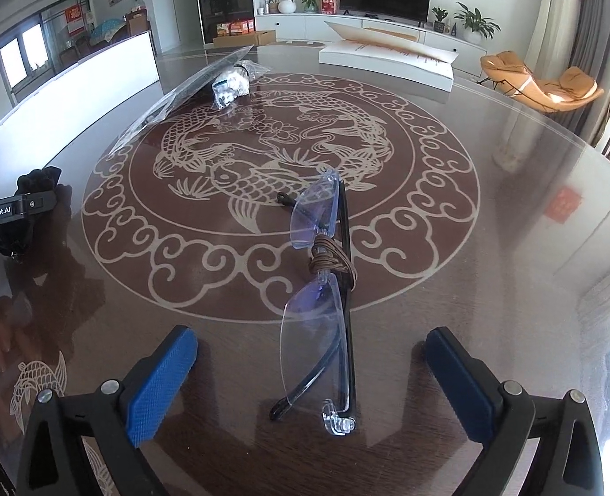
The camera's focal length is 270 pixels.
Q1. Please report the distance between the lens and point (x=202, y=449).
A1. Looks like 8 cm.

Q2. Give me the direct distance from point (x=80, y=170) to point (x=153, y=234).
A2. I get 18 cm.

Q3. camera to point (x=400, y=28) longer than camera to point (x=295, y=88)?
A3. Yes

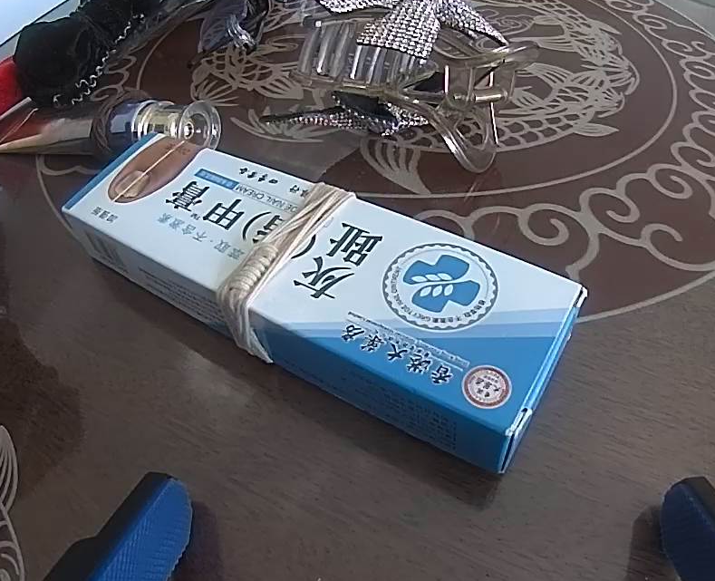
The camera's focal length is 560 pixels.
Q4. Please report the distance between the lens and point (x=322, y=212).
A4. Looks like 13 cm.

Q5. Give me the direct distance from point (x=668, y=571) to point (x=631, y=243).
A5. I get 10 cm.

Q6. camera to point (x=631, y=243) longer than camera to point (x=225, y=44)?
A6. No

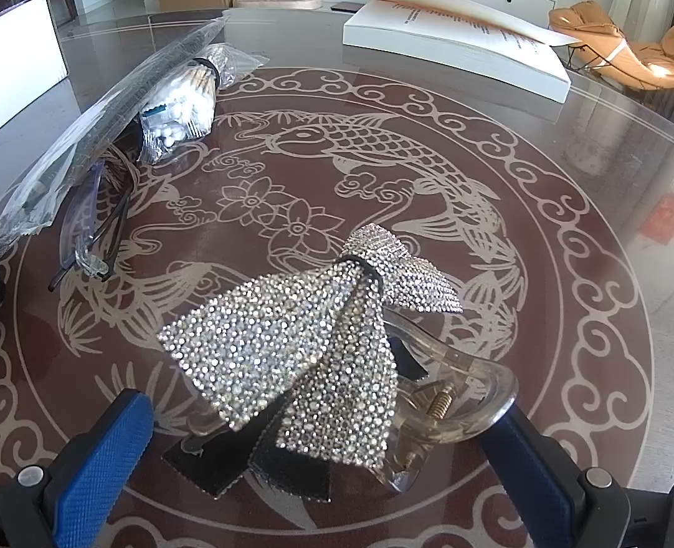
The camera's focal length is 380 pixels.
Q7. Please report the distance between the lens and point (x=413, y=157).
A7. Looks like 20 cm.

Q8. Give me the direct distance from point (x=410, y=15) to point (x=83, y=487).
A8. I get 41 cm.

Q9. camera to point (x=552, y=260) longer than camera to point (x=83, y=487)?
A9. Yes

